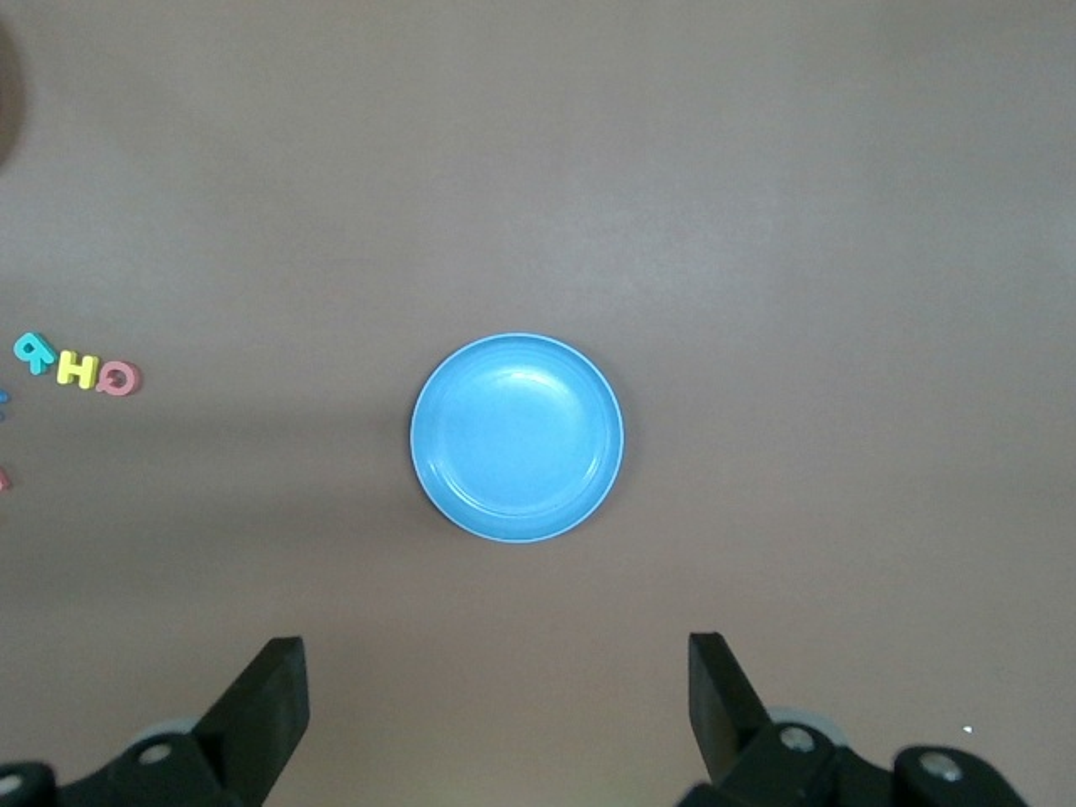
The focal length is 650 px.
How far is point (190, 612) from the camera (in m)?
0.641
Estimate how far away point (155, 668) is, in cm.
64.8
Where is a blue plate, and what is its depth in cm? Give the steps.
Location: (516, 437)
Opposite edges: (411, 438), (624, 438)
Apparent size = 624 − 411 = 213 px
Actual size ≈ 19.8 cm
Depth = focal length × actual size ÷ apparent size = 650 × 19.8 ÷ 213 = 60.4 cm
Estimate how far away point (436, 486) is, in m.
0.615
